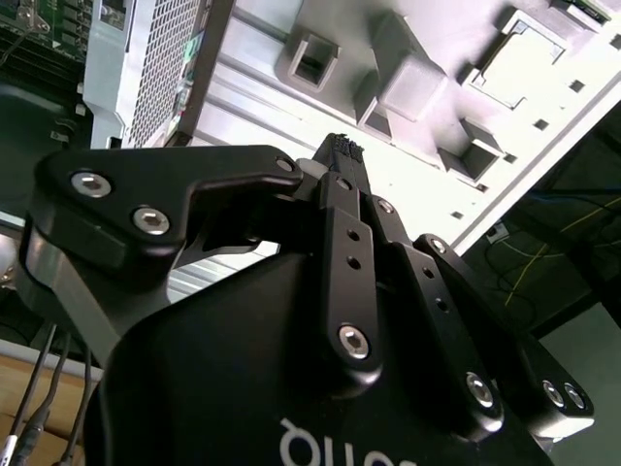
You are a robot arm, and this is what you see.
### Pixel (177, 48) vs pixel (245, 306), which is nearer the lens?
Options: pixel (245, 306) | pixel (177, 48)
pixel (245, 306)

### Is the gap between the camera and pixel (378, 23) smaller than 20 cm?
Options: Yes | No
No

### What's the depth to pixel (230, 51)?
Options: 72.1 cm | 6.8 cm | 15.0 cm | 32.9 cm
32.9 cm

